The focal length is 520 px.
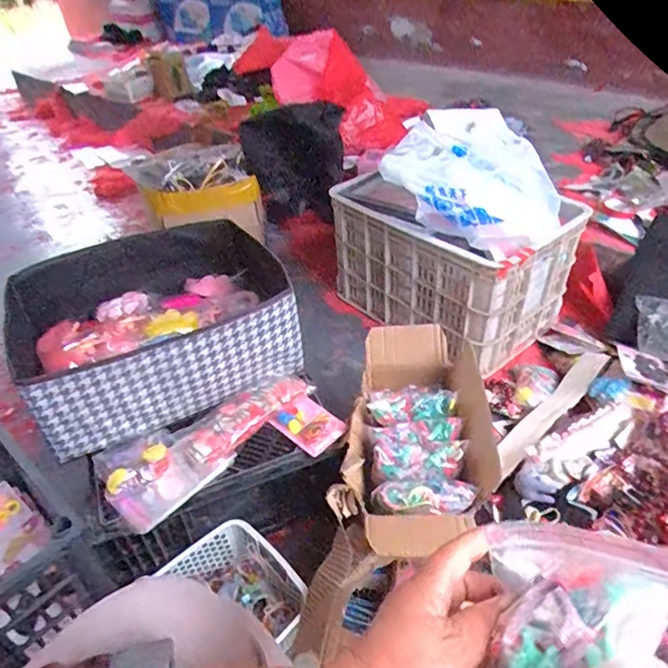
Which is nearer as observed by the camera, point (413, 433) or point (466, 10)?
point (413, 433)

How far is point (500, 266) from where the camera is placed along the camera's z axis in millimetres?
966

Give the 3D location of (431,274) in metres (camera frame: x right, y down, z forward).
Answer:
(0.209, -0.128, 1.110)

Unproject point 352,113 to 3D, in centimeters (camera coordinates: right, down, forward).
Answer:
(5.4, -66.2, 155.9)

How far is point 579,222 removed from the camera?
42.88 inches

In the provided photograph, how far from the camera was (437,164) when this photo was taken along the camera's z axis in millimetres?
1039

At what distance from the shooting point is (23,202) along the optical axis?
79.41 inches

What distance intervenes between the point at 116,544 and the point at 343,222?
840 mm

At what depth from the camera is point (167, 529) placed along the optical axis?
2.466 feet

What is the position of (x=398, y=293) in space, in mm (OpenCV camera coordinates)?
(151, -94, 1214)

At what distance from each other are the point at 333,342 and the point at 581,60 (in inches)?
72.85

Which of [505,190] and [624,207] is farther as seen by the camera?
[624,207]

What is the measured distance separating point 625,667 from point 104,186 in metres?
2.136

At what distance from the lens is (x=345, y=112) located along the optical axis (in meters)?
1.549

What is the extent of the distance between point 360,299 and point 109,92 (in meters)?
1.751

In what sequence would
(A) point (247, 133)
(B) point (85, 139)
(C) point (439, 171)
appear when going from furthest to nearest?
1. (B) point (85, 139)
2. (A) point (247, 133)
3. (C) point (439, 171)

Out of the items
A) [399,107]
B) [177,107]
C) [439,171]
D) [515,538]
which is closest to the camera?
[515,538]

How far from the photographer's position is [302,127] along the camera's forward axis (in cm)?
148.4

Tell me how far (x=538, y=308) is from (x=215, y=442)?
0.785 metres

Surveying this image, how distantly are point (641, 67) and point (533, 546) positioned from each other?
2526 mm

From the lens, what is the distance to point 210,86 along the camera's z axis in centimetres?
226.7

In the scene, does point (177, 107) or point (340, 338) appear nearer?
point (340, 338)

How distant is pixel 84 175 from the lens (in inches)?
90.00
